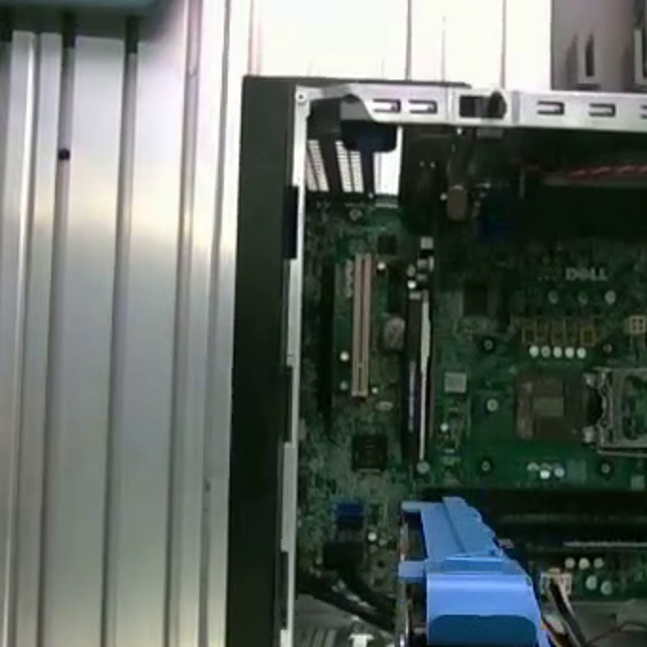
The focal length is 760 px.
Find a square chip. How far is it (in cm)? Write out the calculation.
Location: (547, 397)
Edges: (549, 372), (549, 441)
Span in pixels = 441 - 372 = 69 px
Actual span ≈ 4.2 cm
Depth = focal length · actual span / span in pixels = 760 · 4.2 / 69 = 46.3 cm
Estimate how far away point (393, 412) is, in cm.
46.3
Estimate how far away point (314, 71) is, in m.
0.489
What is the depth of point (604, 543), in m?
0.451
